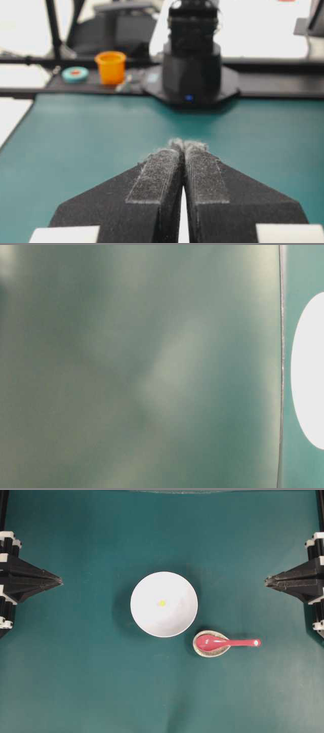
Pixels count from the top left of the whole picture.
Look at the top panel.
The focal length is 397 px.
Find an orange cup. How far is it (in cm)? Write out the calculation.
Location: (110, 66)
Opposite edges: (98, 68), (125, 68)
Apparent span = 125 - 98 = 27 px
Physical span ≈ 5.6 cm
Distance from the camera = focal length * physical span / apparent span = 397 * 5.6 / 27 = 82.3 cm
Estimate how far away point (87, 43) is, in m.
1.48
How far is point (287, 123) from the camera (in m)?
0.72
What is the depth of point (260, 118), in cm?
73.6
